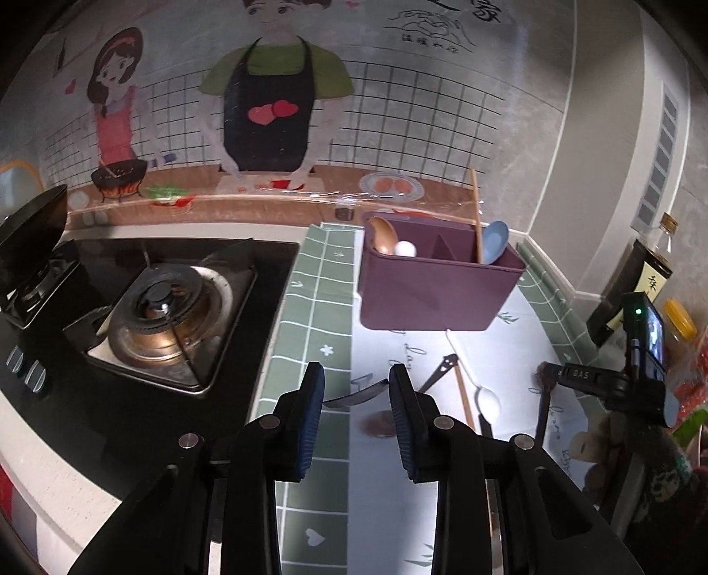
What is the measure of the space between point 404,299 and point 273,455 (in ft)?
0.76

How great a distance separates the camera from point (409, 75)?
31.8 cm

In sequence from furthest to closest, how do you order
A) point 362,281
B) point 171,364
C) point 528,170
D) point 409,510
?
1. point 528,170
2. point 362,281
3. point 171,364
4. point 409,510

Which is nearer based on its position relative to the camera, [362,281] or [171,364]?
[171,364]

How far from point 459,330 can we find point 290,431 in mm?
293

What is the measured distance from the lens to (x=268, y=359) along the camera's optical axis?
0.26 metres

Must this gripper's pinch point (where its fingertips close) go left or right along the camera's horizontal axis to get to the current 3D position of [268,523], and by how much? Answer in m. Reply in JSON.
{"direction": "left", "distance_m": 0.019}

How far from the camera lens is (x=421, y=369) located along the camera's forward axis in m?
0.28

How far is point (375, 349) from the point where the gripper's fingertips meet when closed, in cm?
16.6

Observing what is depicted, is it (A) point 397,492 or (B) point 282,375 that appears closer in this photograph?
(A) point 397,492

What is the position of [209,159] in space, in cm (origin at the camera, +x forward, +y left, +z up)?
(40.5, 27.1, 26.0)

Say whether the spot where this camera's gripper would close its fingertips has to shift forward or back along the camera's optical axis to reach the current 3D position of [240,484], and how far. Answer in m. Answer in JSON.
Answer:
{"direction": "back", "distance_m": 0.079}

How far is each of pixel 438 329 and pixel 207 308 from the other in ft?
0.92

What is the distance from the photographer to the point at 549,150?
0.37 m

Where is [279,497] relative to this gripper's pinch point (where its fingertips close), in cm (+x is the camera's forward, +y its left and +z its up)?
(3.2, 5.7, -11.7)

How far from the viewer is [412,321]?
308 mm

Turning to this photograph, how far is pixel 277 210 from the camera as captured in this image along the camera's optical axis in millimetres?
469

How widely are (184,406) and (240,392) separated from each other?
0.06 meters

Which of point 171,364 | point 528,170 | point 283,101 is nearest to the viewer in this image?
point 171,364

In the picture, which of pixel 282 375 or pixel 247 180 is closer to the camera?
pixel 282 375

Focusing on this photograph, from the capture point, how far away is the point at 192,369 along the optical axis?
22.6 cm

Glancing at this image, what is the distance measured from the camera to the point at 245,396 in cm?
22.4

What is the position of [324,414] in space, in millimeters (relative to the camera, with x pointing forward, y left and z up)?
(226, 27, -102)

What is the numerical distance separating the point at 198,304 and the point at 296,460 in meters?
0.26

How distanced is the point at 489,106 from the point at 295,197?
1.276 feet

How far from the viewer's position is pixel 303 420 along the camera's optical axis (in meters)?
0.08

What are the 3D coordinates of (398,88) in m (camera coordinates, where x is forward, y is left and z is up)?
(0.334, -0.068, 0.336)
